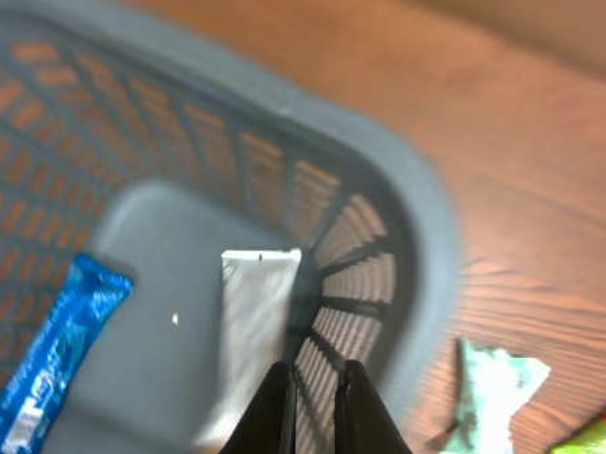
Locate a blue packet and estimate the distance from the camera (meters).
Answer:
[52, 363], 0.385 meters

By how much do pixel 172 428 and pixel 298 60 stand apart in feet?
1.33

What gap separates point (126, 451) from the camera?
0.41 metres

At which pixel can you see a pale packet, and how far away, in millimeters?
[260, 302], 429 millimeters

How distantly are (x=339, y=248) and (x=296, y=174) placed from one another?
3.58 inches

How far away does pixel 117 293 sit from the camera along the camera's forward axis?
40.8cm

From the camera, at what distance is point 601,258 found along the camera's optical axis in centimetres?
46.9

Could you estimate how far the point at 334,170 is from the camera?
0.722 ft

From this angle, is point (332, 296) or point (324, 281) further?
point (324, 281)

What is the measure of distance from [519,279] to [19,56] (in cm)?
47.2

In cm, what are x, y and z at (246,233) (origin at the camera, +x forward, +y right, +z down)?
(43.8, -5.6, 0.7)

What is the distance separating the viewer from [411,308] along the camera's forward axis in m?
0.18

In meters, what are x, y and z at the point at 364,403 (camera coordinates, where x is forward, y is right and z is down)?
(0.073, 0.010, 0.029)

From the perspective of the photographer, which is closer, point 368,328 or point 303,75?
point 368,328

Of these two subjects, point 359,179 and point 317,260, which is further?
point 317,260

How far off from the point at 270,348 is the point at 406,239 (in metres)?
0.26

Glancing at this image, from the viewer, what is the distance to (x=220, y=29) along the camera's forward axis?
506mm

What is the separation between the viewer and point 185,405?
41.4 centimetres

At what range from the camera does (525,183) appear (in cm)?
48.1
